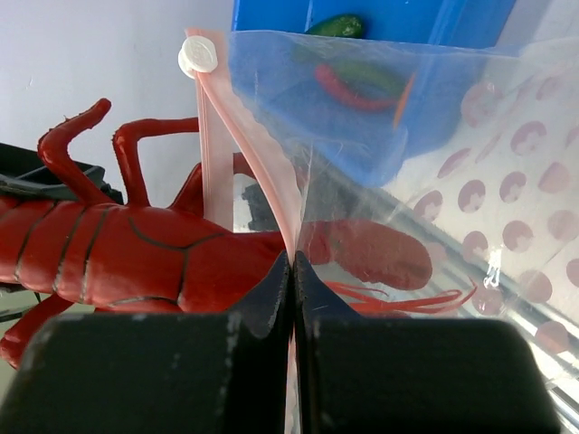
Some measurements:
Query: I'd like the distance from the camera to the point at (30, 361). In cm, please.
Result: 3.2
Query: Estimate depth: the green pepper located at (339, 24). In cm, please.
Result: 45.5
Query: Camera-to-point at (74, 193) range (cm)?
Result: 18.7
